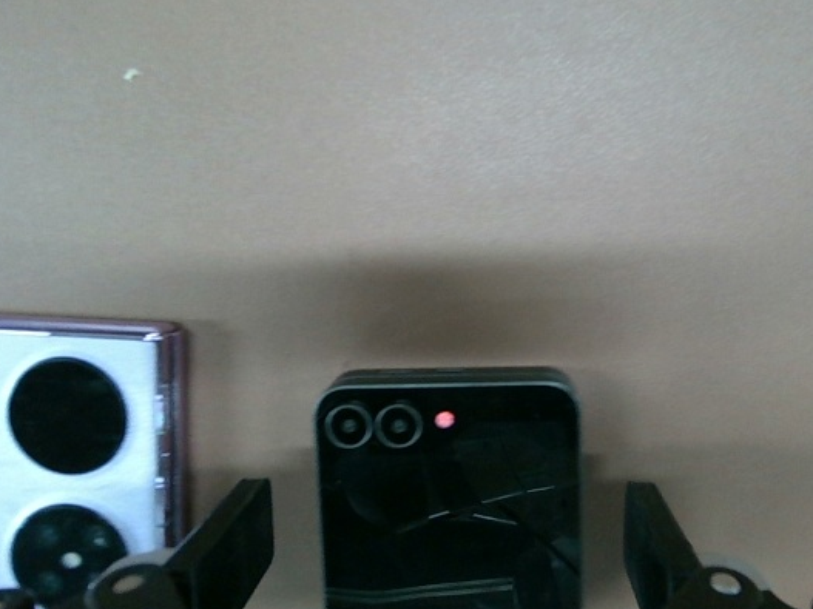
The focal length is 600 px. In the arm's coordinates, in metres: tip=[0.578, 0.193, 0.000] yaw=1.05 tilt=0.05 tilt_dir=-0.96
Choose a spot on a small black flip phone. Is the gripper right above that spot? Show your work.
Small black flip phone: pixel (452, 486)
Going straight down, the gripper lands at: (450, 494)
Gap right in the picture ≈ 0.001 m
Gap up in the picture ≈ 0.004 m
Picture right, in the arm's axes = (cos(yaw), sin(yaw)) = (cos(1.05), sin(1.05)) = (0.498, 0.867)
Picture up, in the arm's axes = (-sin(yaw), cos(yaw)) = (-0.867, 0.498)
Move = gap right · picture right + gap up · picture up = 0.001 · (0.498, 0.867) + 0.004 · (-0.867, 0.498) = (-0.003, 0.003) m
Goal = tip + move = (0.578, 0.193) + (-0.003, 0.003) = (0.575, 0.196) m
Distance to move = √((-0.003)² + 0.003²) = 0.004 m
Lined up (within 0.02 m)? 0.004 < 0.02, so yes
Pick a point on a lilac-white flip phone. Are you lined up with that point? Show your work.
Lilac-white flip phone: pixel (76, 477)
Going straight down, the gripper lands at: (450, 494)
Gap right in the picture ≈ -0.099 m
Gap up in the picture ≈ 0.009 m
Picture right, in the arm's axes = (cos(yaw), sin(yaw)) = (cos(1.05), sin(1.05)) = (0.498, 0.867)
Picture up, in the arm's axes = (-sin(yaw), cos(yaw)) = (-0.867, 0.498)
Move = gap right · picture right + gap up · picture up = -0.099 · (0.498, 0.867) + 0.009 · (-0.867, 0.498) = (-0.057, -0.081) m
Goal = tip + move = (0.578, 0.193) + (-0.057, -0.081) = (0.521, 0.112) m
Distance to move = √((-0.057)² + (-0.081)²) = 0.099 m
Lined up (within 0.02 m)? 0.099 ≥ 0.02, so no
